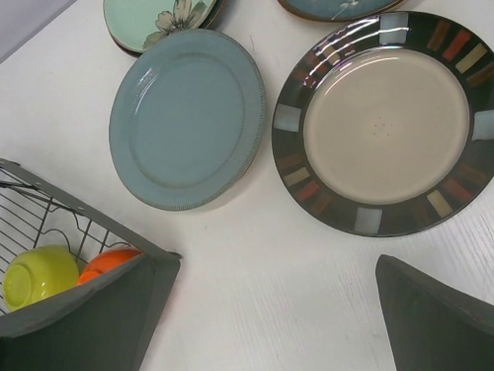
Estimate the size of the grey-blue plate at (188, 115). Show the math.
Actual size ~ 22.0 cm
Edges: (168, 209), (206, 30)
Size in pixels = sqrt((206 - 168)**2 + (209 - 30)**2) = 183 px
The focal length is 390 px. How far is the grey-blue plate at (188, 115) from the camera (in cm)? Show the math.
Distance = focal length * actual size / size in pixels = 390 * 22.0 / 183 = 46.9 cm
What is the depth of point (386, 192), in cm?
37.6
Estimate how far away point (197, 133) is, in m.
0.47
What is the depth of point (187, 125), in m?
0.48
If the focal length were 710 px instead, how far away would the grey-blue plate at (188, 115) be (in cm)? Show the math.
Distance = focal length * actual size / size in pixels = 710 * 22.0 / 183 = 85.4 cm
